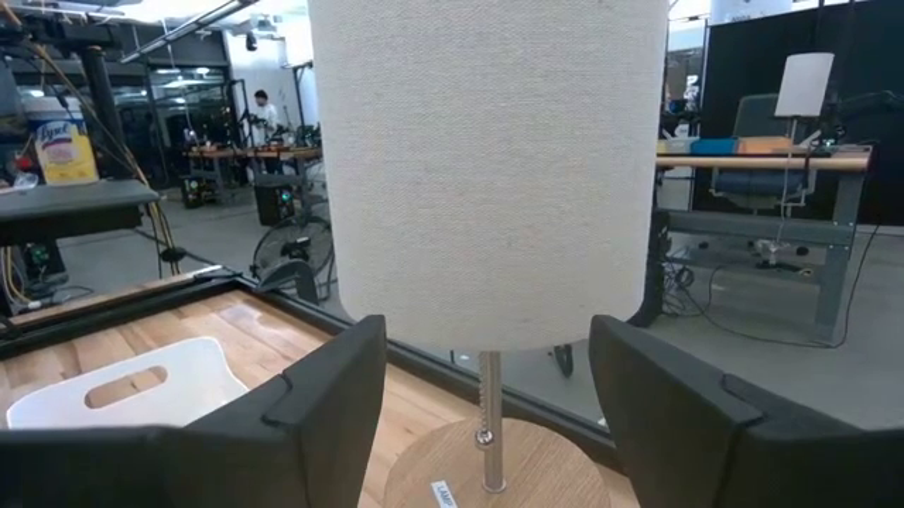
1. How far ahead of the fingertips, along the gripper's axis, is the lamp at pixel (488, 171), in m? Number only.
0.083
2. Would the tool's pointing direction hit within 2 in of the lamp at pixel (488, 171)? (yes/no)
Yes
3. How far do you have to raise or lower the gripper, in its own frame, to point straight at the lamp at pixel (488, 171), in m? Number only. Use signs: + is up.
0.024
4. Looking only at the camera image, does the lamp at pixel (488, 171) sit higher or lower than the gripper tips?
Higher
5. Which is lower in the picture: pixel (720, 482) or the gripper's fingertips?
Pixel (720, 482)
